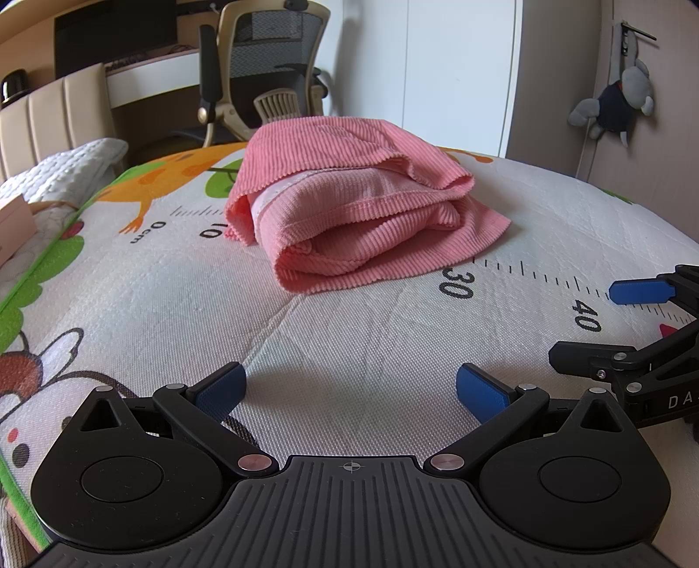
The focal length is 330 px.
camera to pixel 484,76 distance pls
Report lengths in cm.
63.5 centimetres

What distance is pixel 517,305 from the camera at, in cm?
20.0 centimetres

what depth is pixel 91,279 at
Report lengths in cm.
23.4 centimetres

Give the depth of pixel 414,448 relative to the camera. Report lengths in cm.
13.1 centimetres

